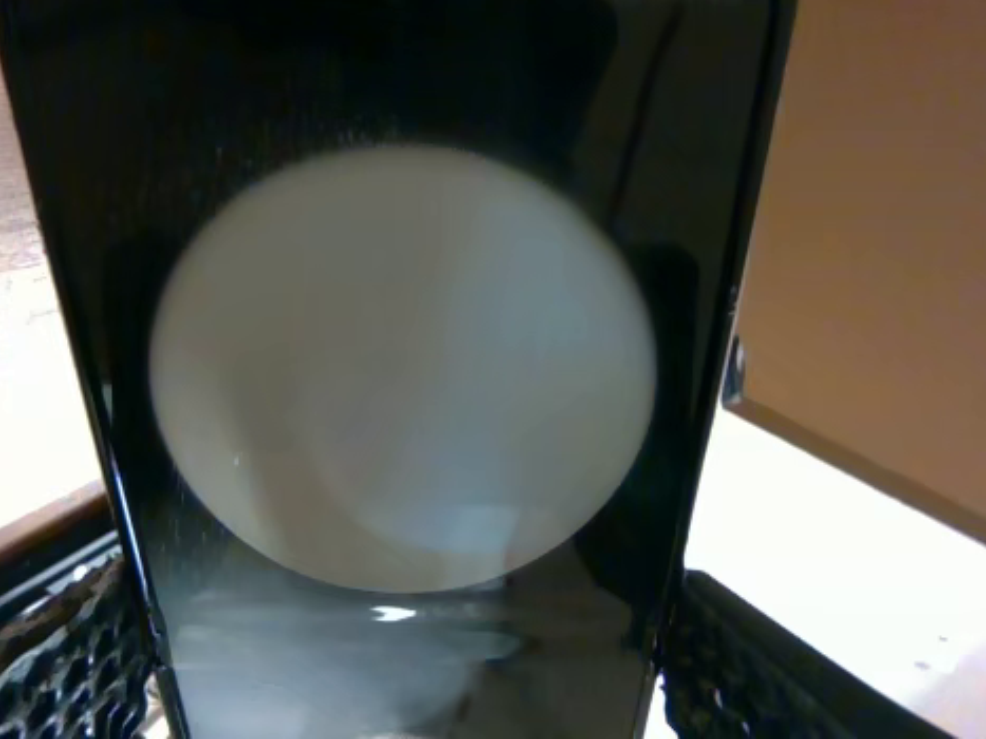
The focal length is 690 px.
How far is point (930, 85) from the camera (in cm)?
66.3
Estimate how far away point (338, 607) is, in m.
0.09
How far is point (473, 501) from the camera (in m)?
0.08
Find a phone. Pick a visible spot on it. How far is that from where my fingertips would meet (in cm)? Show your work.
Where the fingertips would meet: at (413, 602), depth ≈ 9.5 cm
Phone: at (191, 83), depth ≈ 6.6 cm
Forward = object depth - fingertip depth = 6.6 - 9.5 = -2.9 cm
Right of the fingertips ≈ -2.1 cm
Down from the fingertips ≈ -6.0 cm
Total distance = sqrt(forward^2 + right^2 + down^2) = sqrt((-2.9)^2 + (-2.1)^2 + (-6.0)^2) = 7.0 cm
